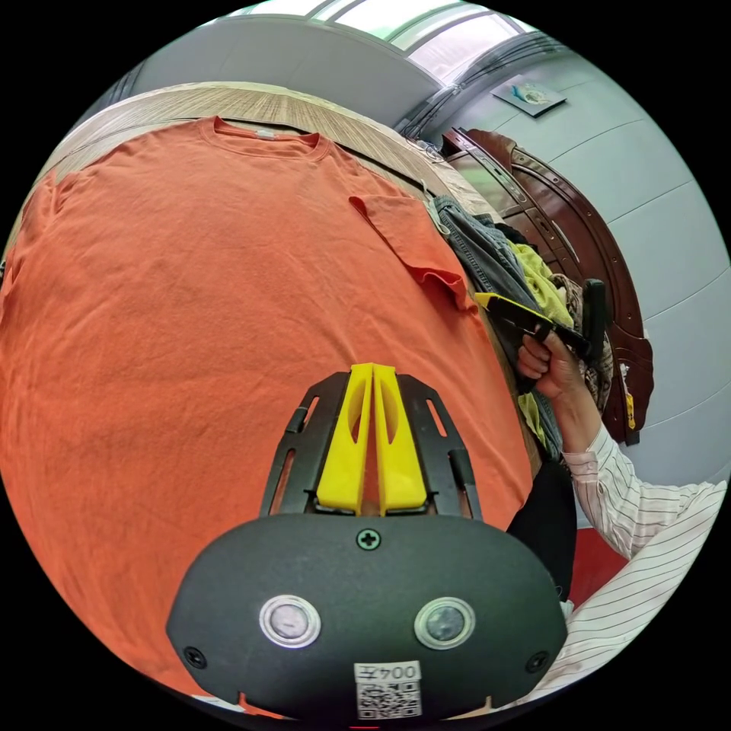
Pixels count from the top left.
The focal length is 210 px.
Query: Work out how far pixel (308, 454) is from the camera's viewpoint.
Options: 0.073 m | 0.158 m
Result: 0.073 m
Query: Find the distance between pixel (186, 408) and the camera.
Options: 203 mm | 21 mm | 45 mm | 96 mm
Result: 96 mm
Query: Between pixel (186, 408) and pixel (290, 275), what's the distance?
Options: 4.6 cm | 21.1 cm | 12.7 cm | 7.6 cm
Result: 12.7 cm
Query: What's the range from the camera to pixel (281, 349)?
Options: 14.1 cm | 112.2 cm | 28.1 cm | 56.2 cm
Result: 14.1 cm
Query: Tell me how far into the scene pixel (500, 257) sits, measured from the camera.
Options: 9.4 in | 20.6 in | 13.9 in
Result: 13.9 in
